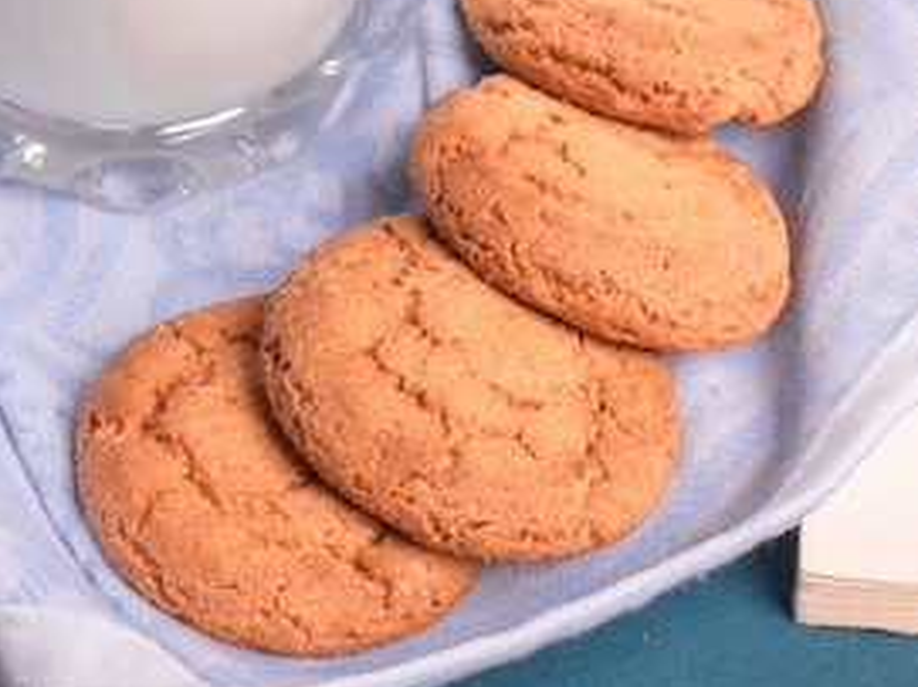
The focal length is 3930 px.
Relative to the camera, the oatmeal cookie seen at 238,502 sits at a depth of 50.8 cm.
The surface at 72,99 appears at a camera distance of 55.1 cm.
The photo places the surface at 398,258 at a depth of 52.2 cm.
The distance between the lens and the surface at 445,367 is 50.6 cm.
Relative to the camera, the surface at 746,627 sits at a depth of 52.8 cm.
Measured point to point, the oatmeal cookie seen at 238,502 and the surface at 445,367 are 3.2 cm apart.
